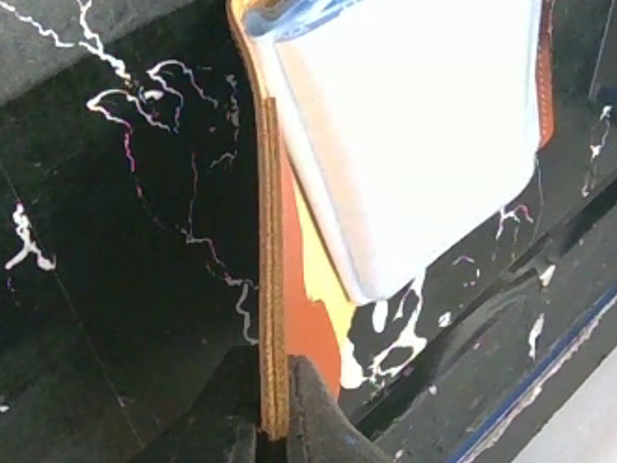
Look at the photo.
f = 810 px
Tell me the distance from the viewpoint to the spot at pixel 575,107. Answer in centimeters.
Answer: About 28.0cm
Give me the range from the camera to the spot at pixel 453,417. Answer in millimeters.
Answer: About 334mm
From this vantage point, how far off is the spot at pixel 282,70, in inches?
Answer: About 6.0in
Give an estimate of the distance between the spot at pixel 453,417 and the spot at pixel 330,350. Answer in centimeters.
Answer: About 13.5cm
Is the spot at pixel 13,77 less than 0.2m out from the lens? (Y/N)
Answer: Y
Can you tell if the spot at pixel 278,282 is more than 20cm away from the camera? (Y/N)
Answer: N
